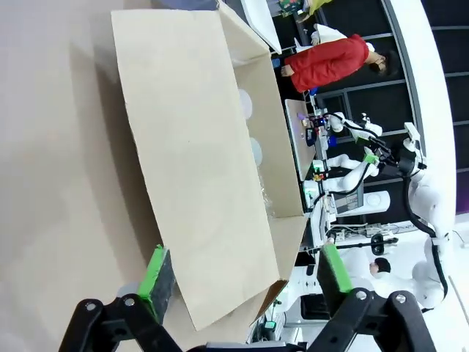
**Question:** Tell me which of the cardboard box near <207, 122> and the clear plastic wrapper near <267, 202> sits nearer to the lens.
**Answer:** cardboard box

